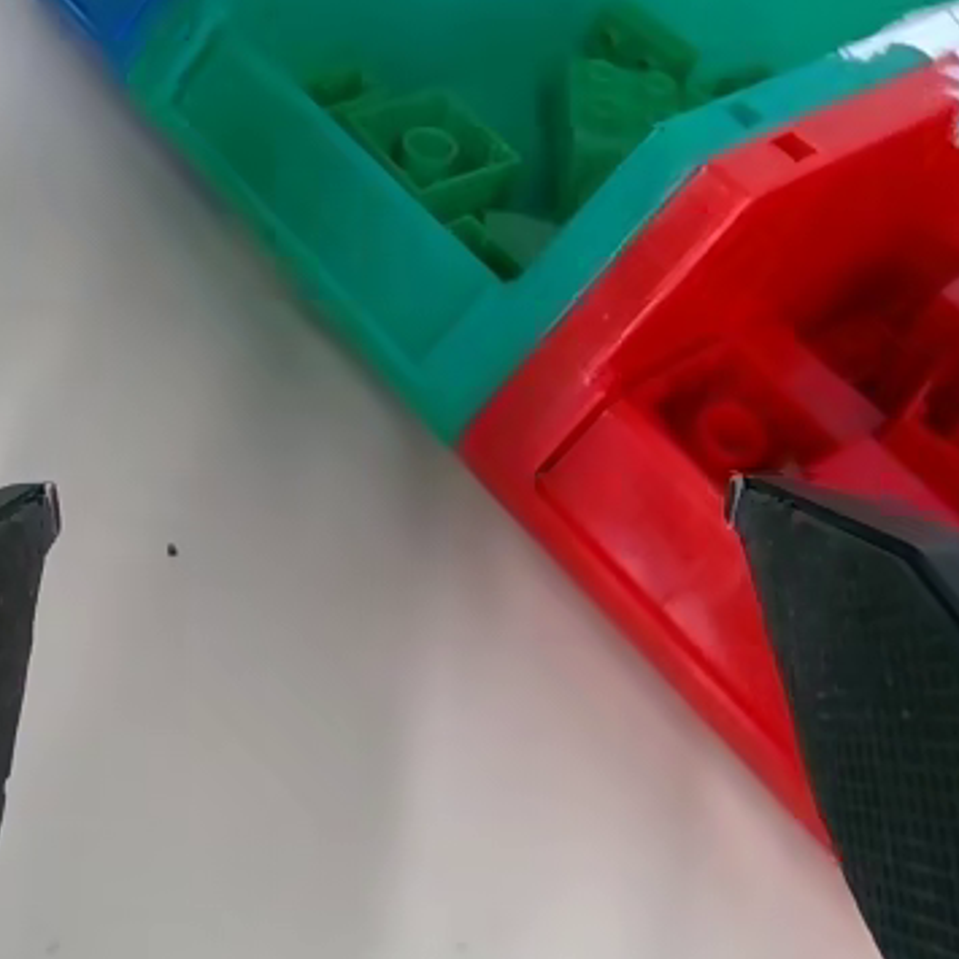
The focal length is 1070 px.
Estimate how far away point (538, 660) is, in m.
0.200
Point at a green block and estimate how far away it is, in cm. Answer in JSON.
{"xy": [430, 144], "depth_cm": 23.9}
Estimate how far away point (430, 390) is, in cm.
19.4
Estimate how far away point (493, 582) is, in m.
0.209
